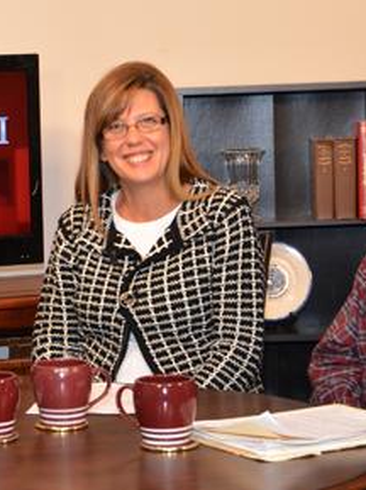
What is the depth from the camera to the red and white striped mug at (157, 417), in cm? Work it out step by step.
Edges: (116, 400), (197, 400)
True size across the line of sight ≈ 12.4 cm
Size in pixels = 197 - 116 = 81 px
Focal length ≈ 1440 px
Depth = focal length × true size / size in pixels = 1440 × 12.4 / 81 = 220.4 cm
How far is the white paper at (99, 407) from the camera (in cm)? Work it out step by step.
Edges: (28, 407), (134, 407)
True size across the line of sight ≈ 18.6 cm
Size in pixels = 134 - 28 = 106 px
Depth = focal length × true size / size in pixels = 1440 × 18.6 / 106 = 252.7 cm
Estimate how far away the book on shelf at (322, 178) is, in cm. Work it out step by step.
Edges: (321, 137), (323, 220)
True size across the line of sight ≈ 25.5 cm
Size in pixels = √((323 - 321)² + (220 - 137)²) = 83 px
Depth = focal length × true size / size in pixels = 1440 × 25.5 / 83 = 442.4 cm
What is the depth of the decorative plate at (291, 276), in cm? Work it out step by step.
Edges: (283, 242), (277, 321)
True size across the line of sight ≈ 24.4 cm
Size in pixels = √((283 - 277)² + (321 - 242)²) = 79 px
Depth = focal length × true size / size in pixels = 1440 × 24.4 / 79 = 444.8 cm
